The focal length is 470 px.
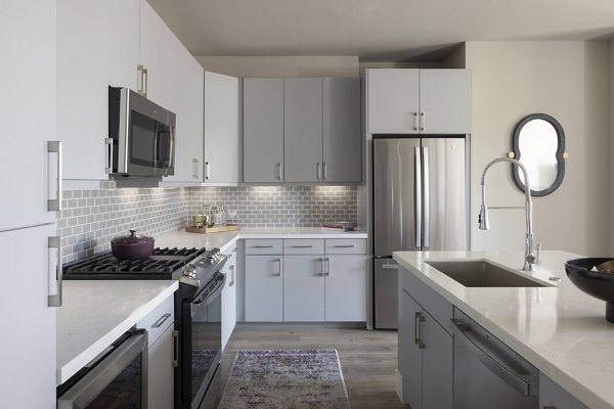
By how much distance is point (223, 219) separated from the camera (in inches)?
190

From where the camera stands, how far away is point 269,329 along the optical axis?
4379 millimetres

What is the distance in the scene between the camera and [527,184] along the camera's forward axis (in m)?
2.14

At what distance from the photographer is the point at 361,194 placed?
4.55m

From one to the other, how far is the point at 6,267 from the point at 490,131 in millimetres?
4275

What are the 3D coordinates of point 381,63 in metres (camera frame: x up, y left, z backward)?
(1.50, -0.79, -5.05)

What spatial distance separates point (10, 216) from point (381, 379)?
279 centimetres

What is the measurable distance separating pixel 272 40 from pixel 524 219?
9.38 ft

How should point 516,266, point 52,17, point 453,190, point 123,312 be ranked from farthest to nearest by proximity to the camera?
point 453,190 > point 516,266 > point 123,312 > point 52,17

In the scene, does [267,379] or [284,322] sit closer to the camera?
[267,379]

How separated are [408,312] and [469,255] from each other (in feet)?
1.61

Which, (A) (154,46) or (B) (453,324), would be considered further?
(A) (154,46)

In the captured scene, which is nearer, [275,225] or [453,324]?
[453,324]

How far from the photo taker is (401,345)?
2.78 meters

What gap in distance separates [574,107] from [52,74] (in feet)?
15.1

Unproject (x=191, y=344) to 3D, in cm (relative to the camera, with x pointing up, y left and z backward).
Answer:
(-64, 52, -216)

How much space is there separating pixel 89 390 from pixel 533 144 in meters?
4.31

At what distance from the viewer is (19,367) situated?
911 mm

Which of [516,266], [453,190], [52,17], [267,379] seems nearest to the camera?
[52,17]

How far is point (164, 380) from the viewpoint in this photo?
6.42 ft

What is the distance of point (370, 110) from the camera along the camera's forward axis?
4297mm

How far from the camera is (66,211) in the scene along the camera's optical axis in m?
2.31

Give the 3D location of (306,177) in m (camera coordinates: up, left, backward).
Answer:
(0.26, 0.00, -4.58)
